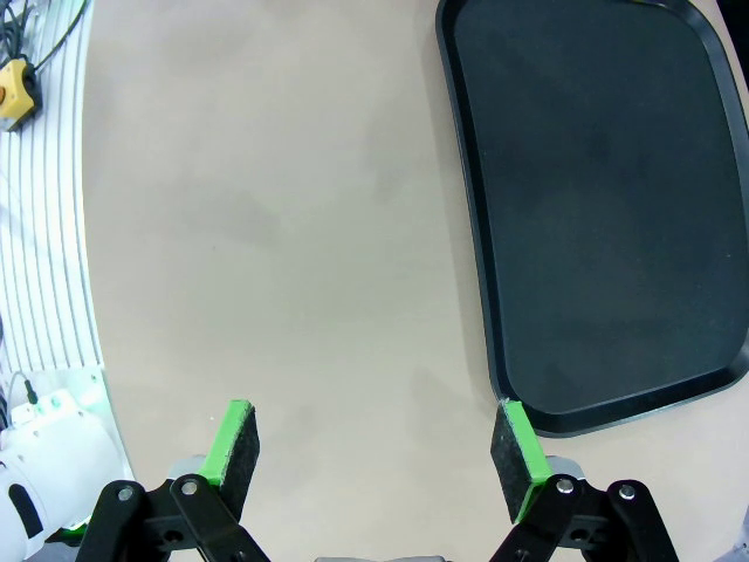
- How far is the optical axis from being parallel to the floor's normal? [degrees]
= 5
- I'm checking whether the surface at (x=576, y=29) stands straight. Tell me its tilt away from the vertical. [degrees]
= 90
